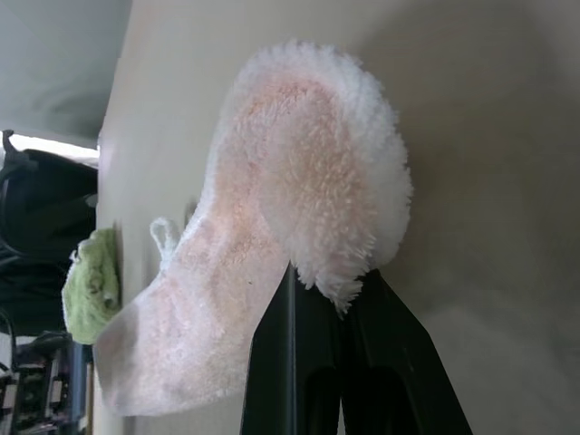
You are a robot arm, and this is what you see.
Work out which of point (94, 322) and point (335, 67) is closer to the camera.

point (335, 67)

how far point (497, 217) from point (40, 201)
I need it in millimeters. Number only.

956

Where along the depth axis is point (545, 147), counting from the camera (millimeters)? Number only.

79

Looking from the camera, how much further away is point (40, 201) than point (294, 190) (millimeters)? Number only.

741

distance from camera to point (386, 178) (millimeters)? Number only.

66

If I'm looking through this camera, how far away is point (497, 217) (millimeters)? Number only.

84

